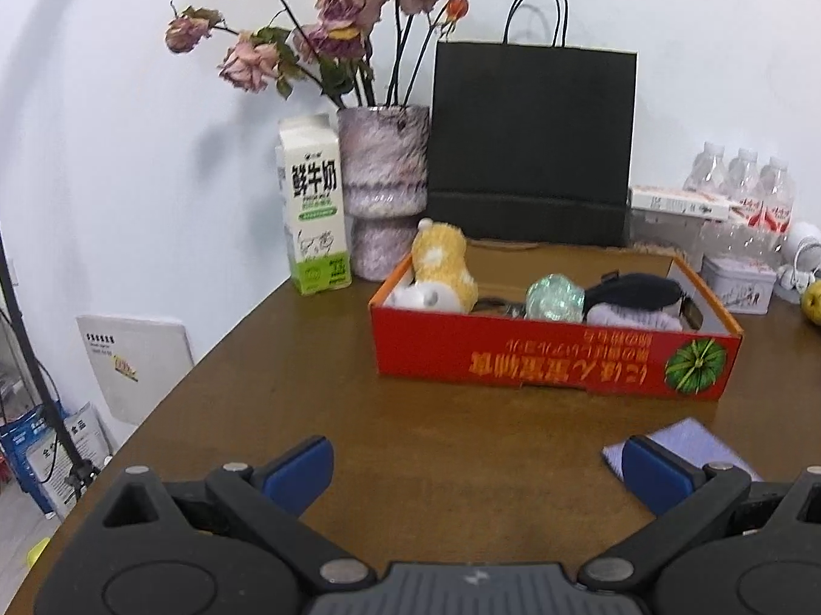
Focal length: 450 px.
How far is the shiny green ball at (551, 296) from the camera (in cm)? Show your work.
Physical size ≈ 5.6 cm
Opposite edges: (526, 295), (583, 299)
Size in the image = √((583 − 526)² + (299 − 295)²) = 57 px
Distance from the camera = focal length × physical size / size in the image = 450 × 5.6 / 57 = 44.2 cm
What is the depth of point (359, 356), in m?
0.440
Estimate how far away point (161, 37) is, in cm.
55.0
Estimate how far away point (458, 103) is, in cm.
51.2
